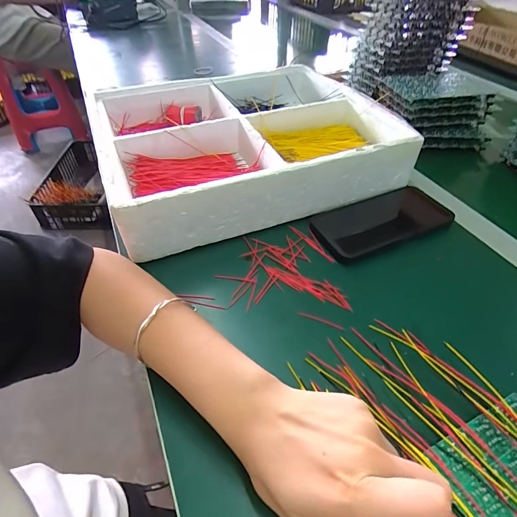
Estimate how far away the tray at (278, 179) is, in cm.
49.7
